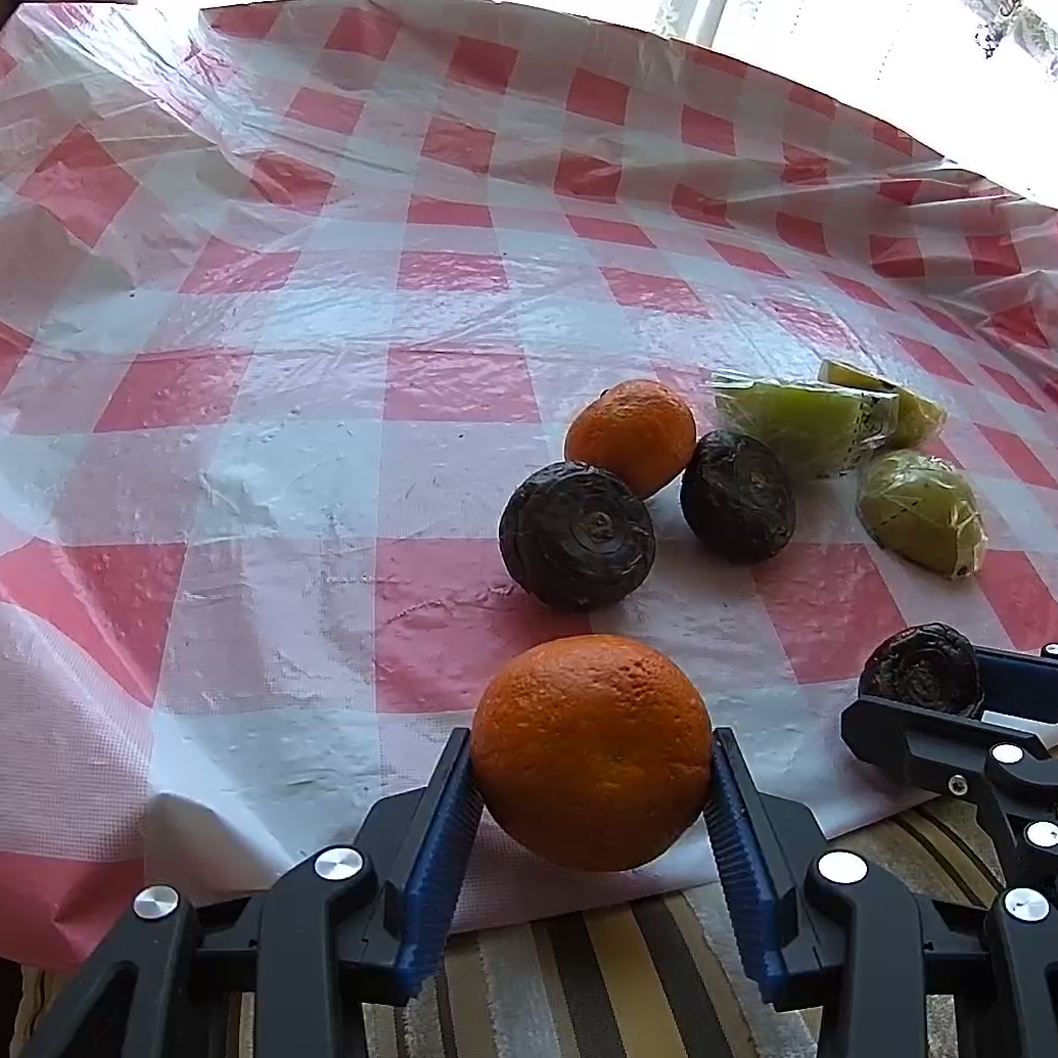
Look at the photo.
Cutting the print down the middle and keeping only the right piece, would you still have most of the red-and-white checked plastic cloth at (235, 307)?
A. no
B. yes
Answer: A
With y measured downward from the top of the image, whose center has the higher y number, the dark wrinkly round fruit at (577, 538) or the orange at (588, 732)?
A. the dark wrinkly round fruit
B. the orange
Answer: B
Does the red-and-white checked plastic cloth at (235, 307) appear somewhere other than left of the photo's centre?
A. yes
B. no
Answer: B
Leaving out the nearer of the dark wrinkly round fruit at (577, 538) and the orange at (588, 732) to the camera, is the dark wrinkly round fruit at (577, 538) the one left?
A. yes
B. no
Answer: A
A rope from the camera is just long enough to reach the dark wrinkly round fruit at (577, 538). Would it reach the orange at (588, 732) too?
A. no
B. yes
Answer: B
